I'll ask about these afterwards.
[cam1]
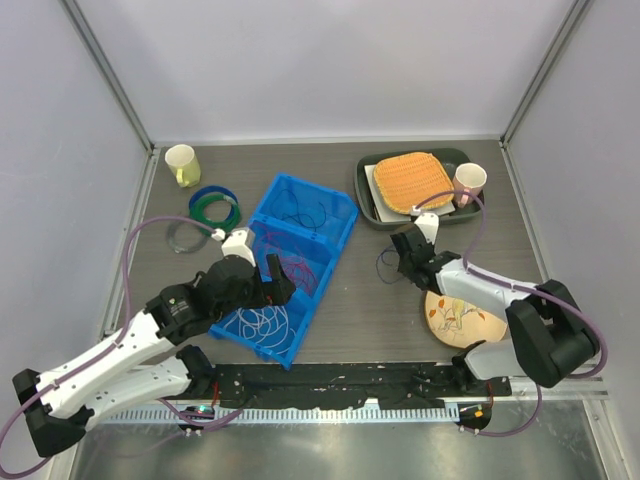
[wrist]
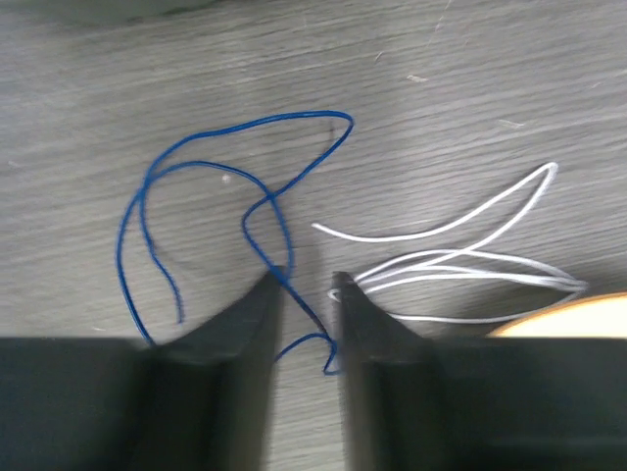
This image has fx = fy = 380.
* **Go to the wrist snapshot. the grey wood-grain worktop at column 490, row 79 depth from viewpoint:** 17.1 cm
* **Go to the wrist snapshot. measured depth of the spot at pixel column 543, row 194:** 17.7 cm
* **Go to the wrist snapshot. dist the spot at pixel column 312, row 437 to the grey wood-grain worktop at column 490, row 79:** 18.6 cm
